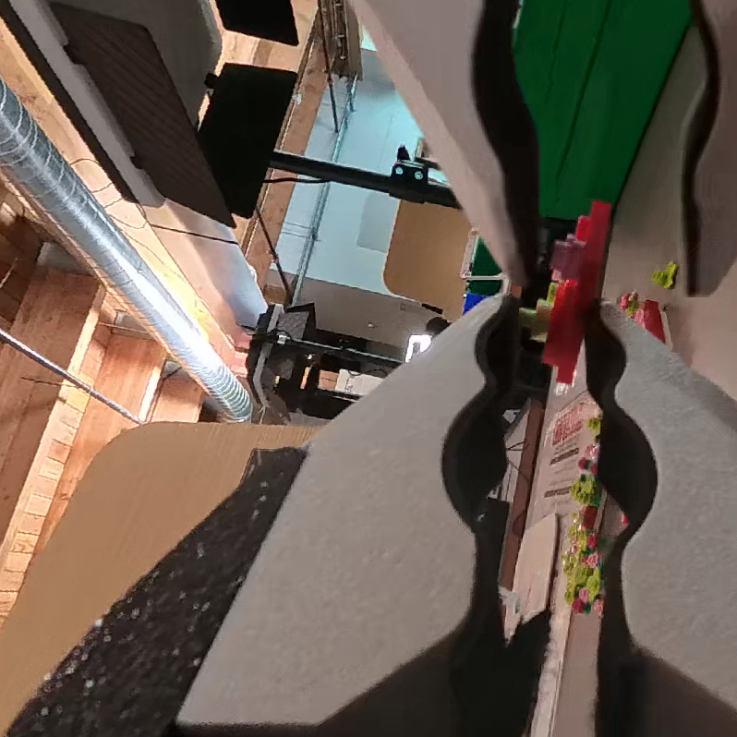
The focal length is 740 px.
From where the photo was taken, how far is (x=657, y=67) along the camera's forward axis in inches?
17.59

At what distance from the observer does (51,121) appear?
3.830 metres

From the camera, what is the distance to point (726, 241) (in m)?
0.101

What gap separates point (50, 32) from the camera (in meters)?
0.562
